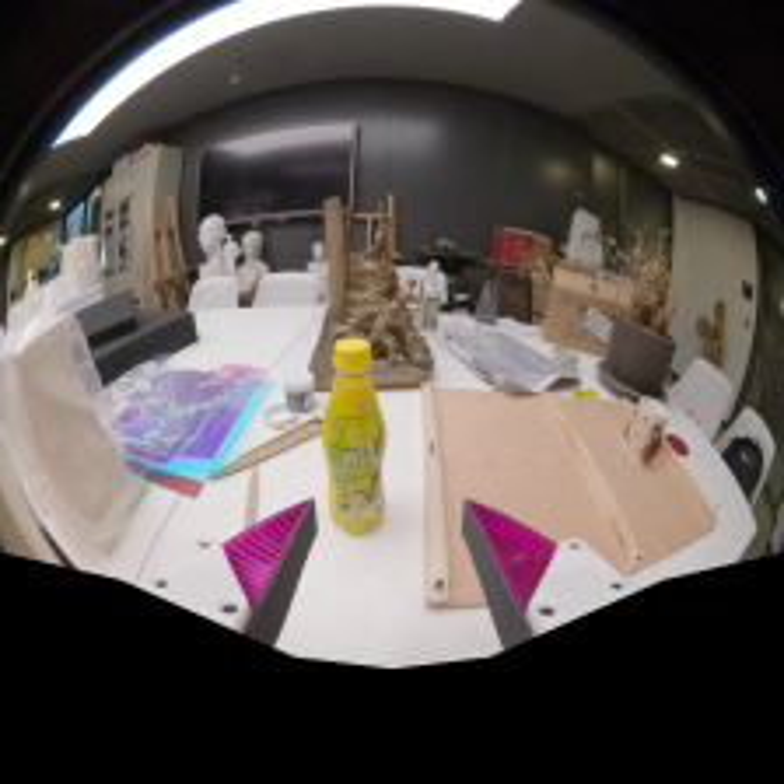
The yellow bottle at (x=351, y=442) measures 53 millimeters across.
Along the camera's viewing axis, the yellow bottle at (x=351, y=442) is 264 millimeters out.
